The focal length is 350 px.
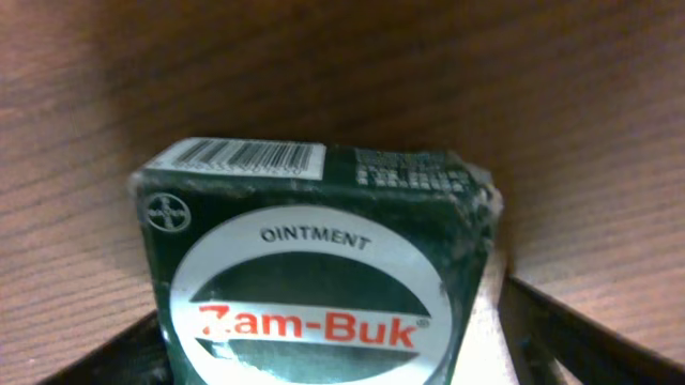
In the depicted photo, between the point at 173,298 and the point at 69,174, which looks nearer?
the point at 173,298

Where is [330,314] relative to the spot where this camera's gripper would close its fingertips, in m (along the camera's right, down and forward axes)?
(-0.002, -0.012, -0.030)

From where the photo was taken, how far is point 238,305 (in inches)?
2.54

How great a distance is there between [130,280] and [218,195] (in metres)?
0.062

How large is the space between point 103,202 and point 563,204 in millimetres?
115

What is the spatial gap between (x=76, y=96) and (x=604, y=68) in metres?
0.113

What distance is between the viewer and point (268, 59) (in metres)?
0.072

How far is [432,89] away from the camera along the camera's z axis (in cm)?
7.4

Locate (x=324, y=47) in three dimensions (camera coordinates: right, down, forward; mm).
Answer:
(-3, -29, 71)

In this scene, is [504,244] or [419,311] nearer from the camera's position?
[419,311]

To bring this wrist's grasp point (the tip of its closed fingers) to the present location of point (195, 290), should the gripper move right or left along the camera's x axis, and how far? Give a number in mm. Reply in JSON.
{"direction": "left", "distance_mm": 26}

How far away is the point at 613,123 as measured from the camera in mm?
75

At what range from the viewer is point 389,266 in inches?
2.39

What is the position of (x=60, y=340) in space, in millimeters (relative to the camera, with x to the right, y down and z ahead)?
(-88, 48, 109)

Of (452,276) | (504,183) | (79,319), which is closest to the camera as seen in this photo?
(452,276)

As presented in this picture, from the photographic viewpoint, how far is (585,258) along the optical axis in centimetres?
9.0

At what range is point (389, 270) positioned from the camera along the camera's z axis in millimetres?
61

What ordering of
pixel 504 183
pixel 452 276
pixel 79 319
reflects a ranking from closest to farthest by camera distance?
pixel 452 276 → pixel 504 183 → pixel 79 319

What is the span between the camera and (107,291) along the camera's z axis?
0.327ft

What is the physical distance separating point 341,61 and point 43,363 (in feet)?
0.445

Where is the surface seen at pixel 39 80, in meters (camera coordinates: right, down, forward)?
(-0.066, -0.024, 0.075)

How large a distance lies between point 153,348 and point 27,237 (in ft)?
0.182

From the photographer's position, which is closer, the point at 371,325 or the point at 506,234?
the point at 371,325

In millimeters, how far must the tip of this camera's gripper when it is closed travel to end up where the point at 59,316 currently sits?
86

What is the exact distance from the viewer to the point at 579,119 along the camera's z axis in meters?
0.075

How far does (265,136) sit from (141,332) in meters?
0.048
